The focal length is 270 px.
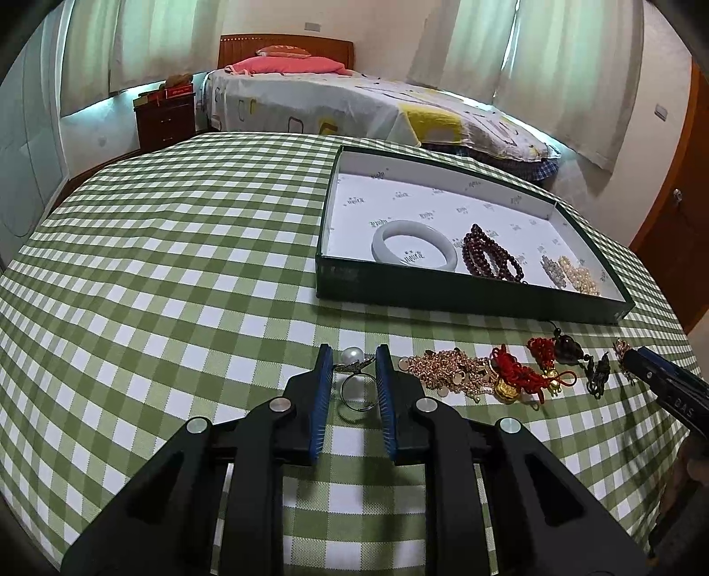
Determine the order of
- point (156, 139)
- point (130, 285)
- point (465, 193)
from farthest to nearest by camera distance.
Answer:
point (156, 139)
point (465, 193)
point (130, 285)

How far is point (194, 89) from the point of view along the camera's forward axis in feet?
4.707

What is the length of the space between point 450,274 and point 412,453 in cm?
10.8

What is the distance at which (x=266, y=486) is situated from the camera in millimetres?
47

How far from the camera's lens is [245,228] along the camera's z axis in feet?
0.693

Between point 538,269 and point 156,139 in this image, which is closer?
point 538,269

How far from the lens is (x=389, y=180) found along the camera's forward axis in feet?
1.026

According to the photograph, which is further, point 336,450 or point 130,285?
point 130,285

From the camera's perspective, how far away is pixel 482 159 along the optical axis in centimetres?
73.2

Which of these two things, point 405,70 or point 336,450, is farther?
point 405,70

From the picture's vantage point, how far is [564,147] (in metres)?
1.145

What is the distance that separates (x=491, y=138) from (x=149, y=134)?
2.032 metres

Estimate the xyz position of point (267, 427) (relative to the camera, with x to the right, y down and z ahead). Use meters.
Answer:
(-0.025, 0.039, 0.067)

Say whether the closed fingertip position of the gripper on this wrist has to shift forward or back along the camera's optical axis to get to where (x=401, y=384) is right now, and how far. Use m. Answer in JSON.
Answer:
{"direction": "back", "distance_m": 0.039}

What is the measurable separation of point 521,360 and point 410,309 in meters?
0.087

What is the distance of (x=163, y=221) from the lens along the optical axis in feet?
0.670

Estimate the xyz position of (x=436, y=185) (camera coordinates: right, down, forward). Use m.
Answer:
(0.101, -0.126, 0.316)

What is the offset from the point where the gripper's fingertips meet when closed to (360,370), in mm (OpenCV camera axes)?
(3, 7, 0)

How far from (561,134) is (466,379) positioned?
1.757m

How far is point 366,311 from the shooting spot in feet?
0.554

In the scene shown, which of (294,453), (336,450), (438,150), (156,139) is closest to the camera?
(294,453)

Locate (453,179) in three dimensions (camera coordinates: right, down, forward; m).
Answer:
(0.124, -0.135, 0.311)

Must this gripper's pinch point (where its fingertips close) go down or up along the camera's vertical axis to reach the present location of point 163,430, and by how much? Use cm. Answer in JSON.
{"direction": "down", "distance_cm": 3.6}

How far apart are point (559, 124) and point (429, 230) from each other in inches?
64.81

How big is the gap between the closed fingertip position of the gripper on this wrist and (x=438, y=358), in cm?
5.0

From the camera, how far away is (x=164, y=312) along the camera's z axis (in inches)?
5.62

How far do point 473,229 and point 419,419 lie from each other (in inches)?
8.13
